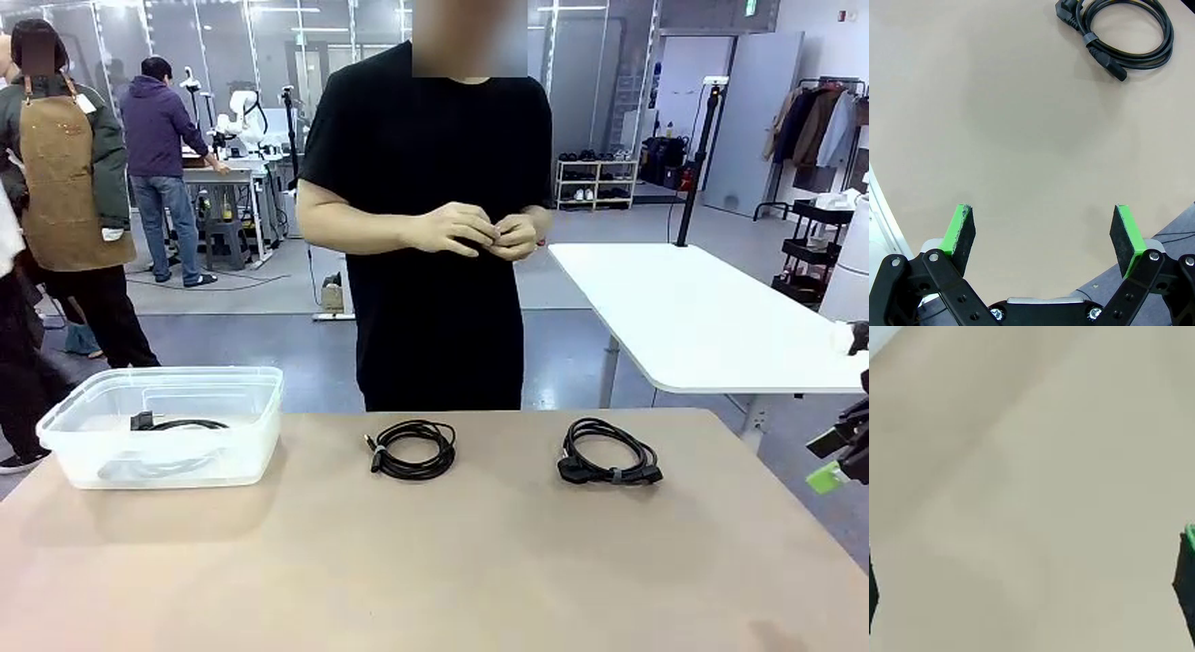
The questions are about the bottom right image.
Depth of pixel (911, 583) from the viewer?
Its depth is about 0.401 m.
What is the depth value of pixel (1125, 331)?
Roughly 0.412 m.
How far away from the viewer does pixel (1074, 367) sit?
Roughly 0.411 m.
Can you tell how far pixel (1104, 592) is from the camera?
It's roughly 0.400 m from the lens.
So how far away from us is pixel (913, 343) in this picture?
Estimated at 0.412 m.
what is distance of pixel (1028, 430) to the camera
0.408 m, roughly.
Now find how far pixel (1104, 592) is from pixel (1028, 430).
0.134 m
